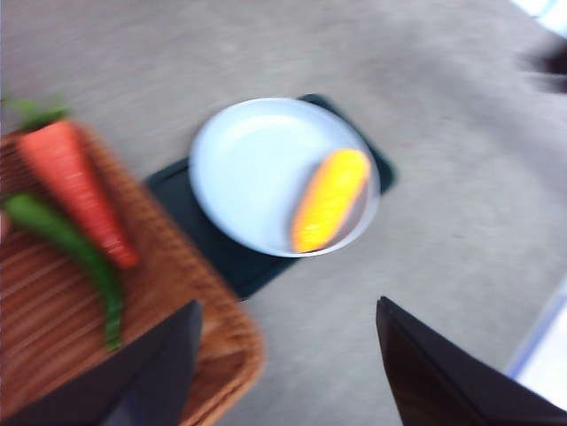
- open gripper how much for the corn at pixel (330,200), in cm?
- 5.8 centimetres
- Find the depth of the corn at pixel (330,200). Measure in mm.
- 421 millimetres
